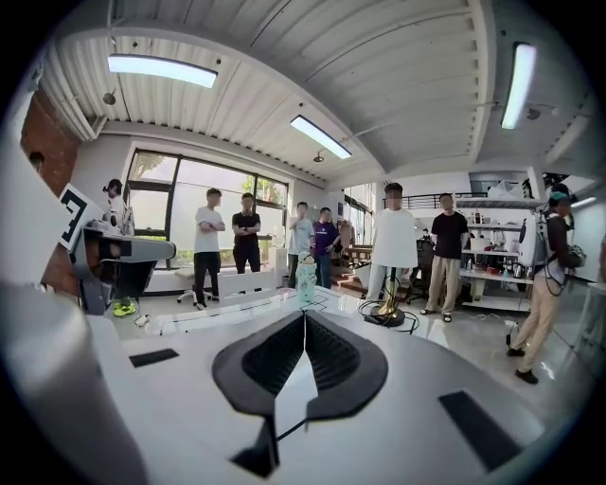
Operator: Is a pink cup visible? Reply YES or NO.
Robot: NO
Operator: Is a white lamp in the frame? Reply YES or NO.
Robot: YES
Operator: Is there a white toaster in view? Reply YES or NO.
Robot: NO
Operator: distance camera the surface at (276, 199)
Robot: 12 feet
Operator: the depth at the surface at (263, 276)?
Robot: 3 feet
